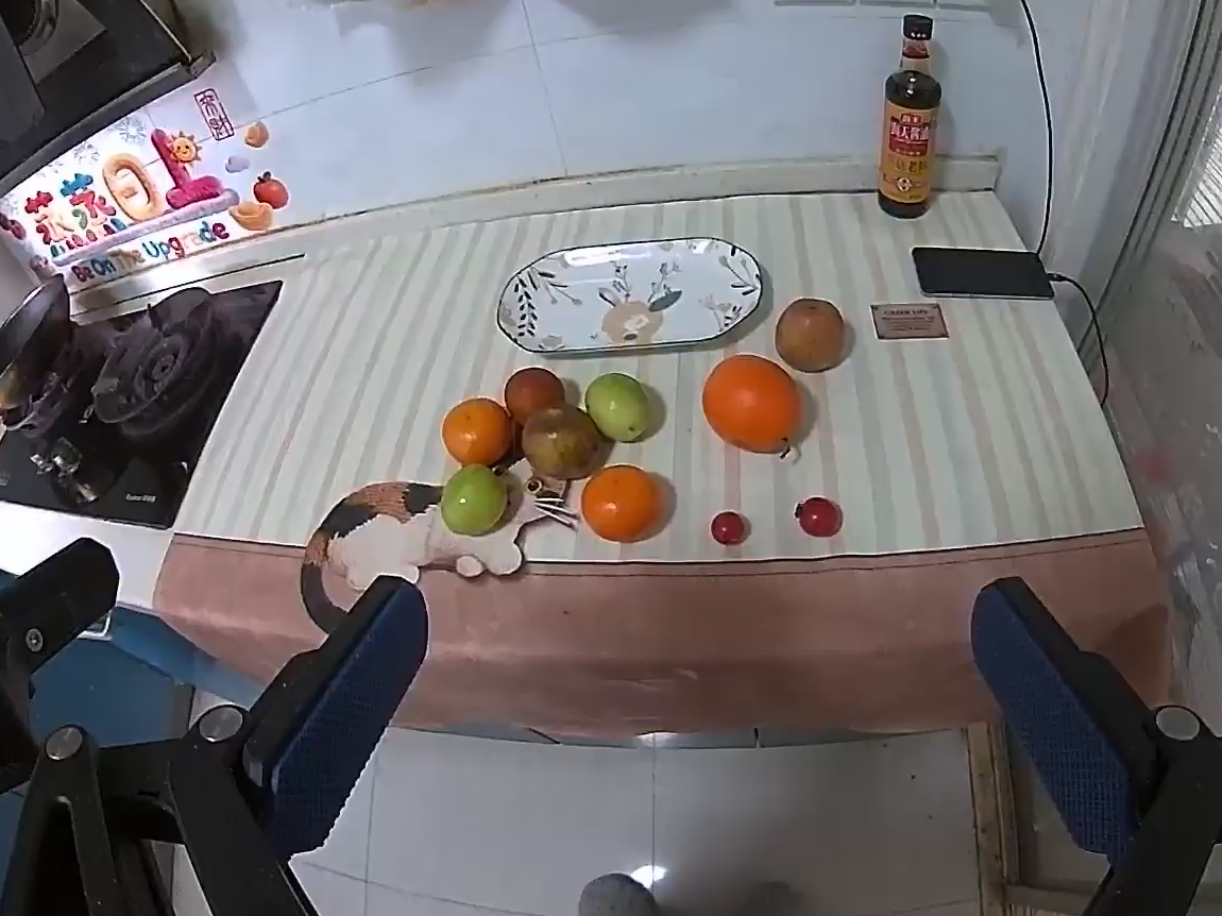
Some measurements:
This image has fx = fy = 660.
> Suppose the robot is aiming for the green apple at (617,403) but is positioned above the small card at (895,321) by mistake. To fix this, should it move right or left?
Left.
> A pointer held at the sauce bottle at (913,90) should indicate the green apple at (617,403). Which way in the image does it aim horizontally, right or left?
Left.
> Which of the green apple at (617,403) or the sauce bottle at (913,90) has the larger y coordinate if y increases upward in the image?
The sauce bottle.
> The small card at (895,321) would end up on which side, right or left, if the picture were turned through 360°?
Right.
